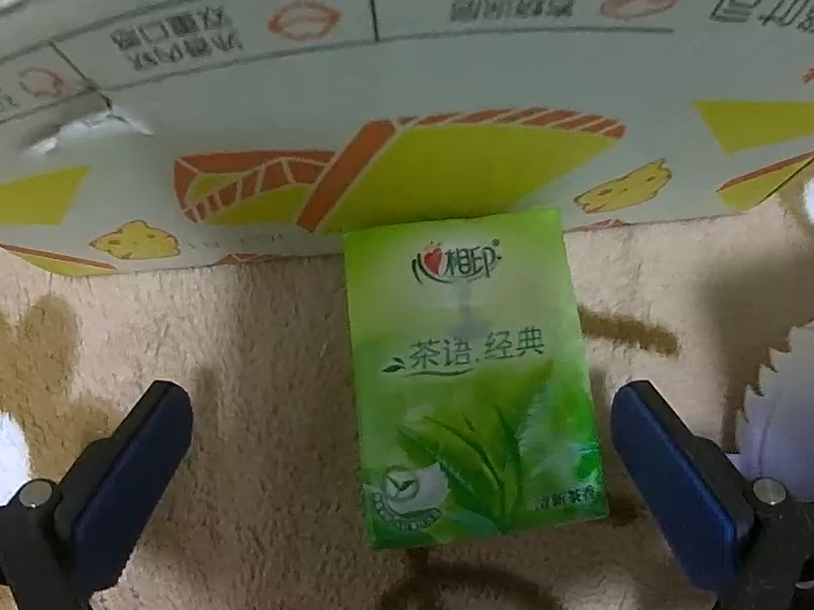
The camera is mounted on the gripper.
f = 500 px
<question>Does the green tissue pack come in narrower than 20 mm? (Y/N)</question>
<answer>N</answer>
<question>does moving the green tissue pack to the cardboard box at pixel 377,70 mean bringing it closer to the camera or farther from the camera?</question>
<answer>closer</answer>
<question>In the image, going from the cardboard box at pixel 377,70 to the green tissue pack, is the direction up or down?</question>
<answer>down</answer>
